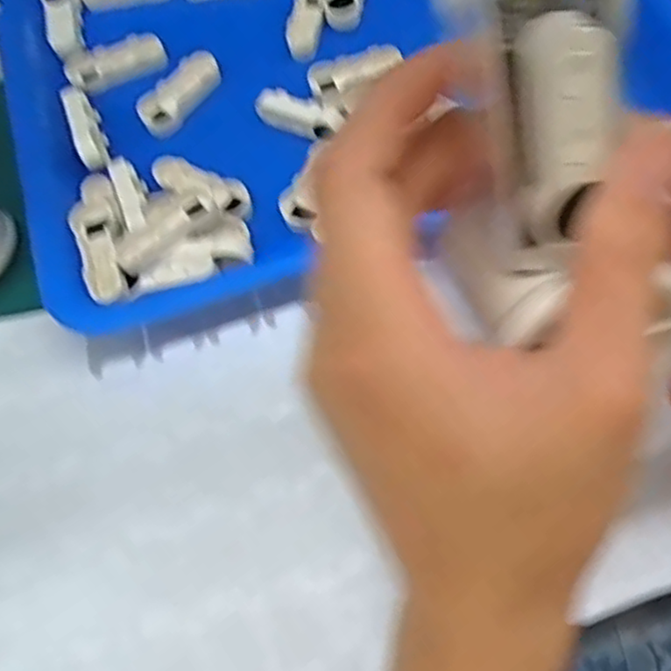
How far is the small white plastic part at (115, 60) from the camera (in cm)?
36.0
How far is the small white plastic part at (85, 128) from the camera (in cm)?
33.9
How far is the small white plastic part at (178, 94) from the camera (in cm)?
35.2
